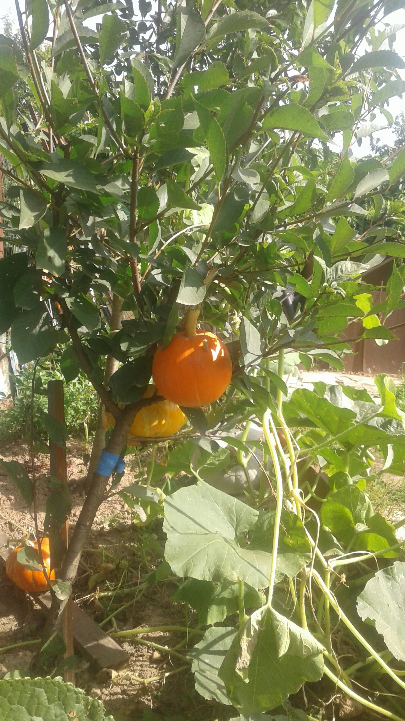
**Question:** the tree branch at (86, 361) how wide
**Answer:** approx. 0.02 m

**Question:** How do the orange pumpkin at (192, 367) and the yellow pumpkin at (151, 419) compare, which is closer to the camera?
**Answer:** the orange pumpkin

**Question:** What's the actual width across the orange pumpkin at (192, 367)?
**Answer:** approx. 0.20 m

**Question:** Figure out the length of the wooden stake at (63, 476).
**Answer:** approx. 0.83 m

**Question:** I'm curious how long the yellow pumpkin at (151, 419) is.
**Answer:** approx. 0.21 m

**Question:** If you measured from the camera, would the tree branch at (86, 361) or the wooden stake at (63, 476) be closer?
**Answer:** the tree branch

